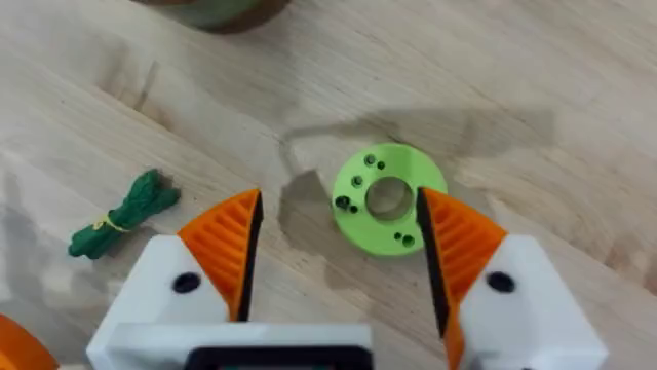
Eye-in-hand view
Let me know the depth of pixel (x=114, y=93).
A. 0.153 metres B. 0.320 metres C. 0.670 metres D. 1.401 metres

B

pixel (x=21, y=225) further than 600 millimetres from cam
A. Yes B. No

B

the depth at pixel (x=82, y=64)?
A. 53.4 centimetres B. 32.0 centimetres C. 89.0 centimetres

B

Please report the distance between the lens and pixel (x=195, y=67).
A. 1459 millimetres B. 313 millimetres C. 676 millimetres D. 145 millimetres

B

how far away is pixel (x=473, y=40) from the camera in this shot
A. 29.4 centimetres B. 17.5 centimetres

A

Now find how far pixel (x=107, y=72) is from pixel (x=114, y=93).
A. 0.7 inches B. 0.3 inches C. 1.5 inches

A

